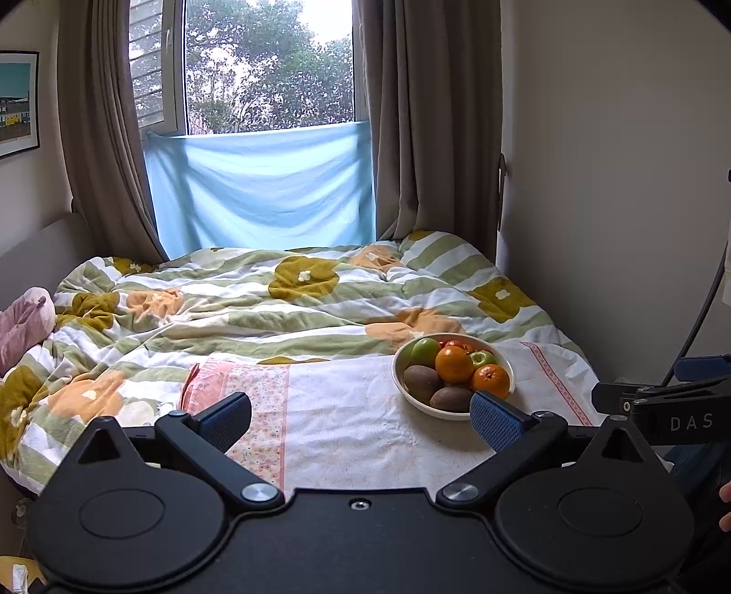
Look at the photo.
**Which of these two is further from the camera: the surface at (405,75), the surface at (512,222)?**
The surface at (512,222) is more distant.

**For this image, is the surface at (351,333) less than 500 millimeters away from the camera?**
No.

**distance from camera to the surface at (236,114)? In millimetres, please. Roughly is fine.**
Its depth is about 1384 millimeters.

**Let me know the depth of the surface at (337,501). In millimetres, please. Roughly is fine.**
Depth: 60 millimeters.

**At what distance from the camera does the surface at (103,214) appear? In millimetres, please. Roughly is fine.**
Approximately 1280 millimeters.

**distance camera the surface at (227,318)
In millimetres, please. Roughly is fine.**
That's 1010 millimeters.

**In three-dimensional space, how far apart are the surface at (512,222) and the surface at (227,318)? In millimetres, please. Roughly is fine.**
1287 millimeters or so.

